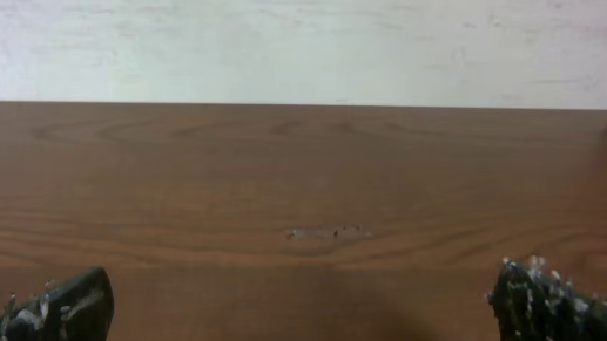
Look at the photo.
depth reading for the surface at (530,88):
61 cm
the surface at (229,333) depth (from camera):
27 cm
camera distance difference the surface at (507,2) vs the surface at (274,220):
17 cm
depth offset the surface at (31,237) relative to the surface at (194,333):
7 cm
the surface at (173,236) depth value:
35 cm
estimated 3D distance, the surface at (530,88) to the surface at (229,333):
59 cm
